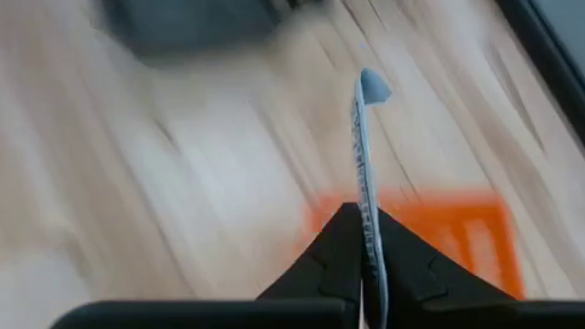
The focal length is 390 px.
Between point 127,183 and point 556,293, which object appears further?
point 556,293

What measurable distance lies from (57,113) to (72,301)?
9.3 cm

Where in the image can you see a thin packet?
(366,156)

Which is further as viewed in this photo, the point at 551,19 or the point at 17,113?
the point at 551,19

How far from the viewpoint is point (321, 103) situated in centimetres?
25.1

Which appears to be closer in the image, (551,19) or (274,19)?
(274,19)

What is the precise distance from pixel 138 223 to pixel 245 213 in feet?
0.175

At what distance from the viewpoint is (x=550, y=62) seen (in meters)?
0.307

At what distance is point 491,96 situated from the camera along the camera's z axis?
29.5 cm

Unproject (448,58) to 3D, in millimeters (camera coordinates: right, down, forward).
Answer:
(121, -82, 293)

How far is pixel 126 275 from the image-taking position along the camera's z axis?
19.6cm

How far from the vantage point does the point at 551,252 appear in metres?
0.271

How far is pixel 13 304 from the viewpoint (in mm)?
182

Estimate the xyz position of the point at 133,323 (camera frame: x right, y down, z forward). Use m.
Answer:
(-0.014, 0.014, 0.037)

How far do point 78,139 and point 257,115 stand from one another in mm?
94

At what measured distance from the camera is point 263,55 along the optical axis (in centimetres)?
24.9

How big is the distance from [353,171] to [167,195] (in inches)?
4.28

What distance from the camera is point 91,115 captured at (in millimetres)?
211
